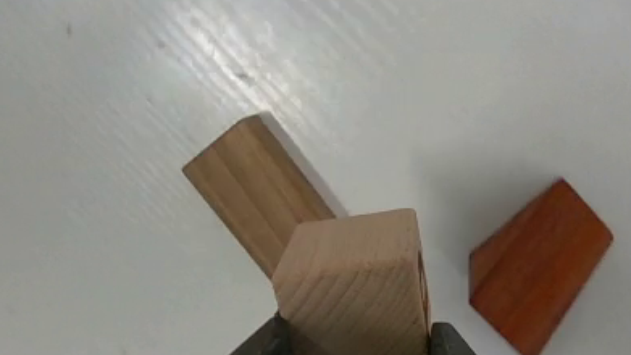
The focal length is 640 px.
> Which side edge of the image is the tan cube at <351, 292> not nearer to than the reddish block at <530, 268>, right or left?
right
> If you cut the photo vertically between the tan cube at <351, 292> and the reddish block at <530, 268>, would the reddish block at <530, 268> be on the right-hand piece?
yes
